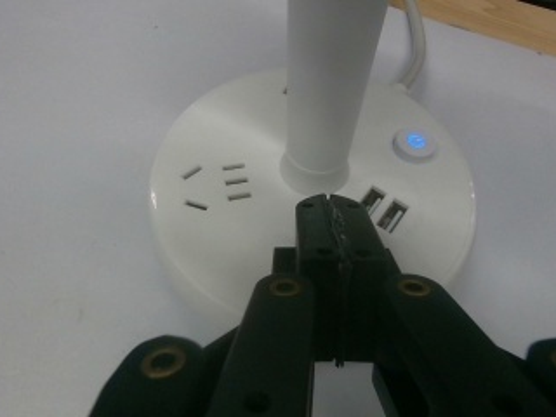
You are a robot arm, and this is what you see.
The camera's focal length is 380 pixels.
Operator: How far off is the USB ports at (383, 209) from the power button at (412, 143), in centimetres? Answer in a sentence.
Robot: The 3D distance between the power button at (412, 143) and the USB ports at (383, 209) comes to 3.2 cm.
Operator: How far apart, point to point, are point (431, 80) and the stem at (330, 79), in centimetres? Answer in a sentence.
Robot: The segment joining point (431, 80) and the stem at (330, 79) has a length of 15.9 cm.
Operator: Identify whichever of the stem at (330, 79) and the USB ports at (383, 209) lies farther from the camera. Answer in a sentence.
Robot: Between the stem at (330, 79) and the USB ports at (383, 209), the object deeper in the scene is the USB ports.
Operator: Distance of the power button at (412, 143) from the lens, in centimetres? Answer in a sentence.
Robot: The image puts the power button at (412, 143) at a depth of 14.0 cm.
